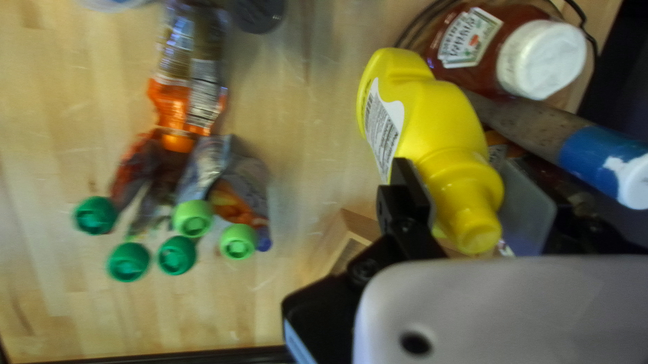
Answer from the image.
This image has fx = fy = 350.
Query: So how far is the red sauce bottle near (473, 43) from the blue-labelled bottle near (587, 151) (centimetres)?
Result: about 11.5 cm
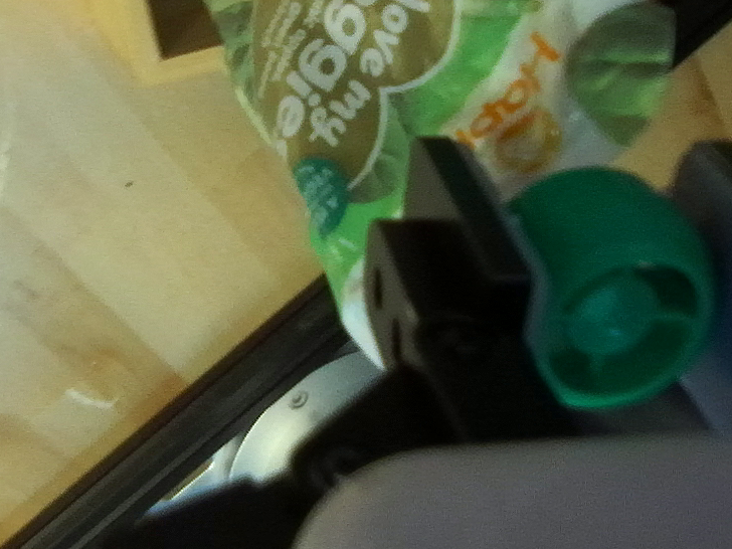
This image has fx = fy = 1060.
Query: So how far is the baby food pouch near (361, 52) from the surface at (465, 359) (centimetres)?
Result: about 9.2 cm
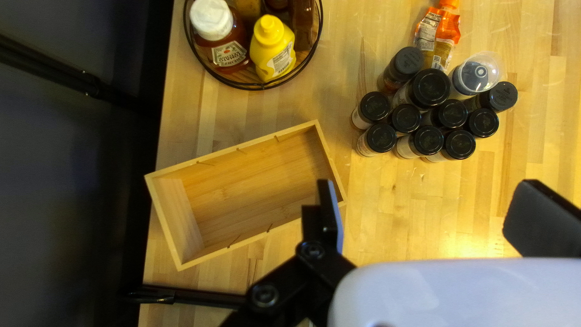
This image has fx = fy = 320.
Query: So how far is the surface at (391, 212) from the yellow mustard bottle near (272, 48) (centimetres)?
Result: about 34.6 cm
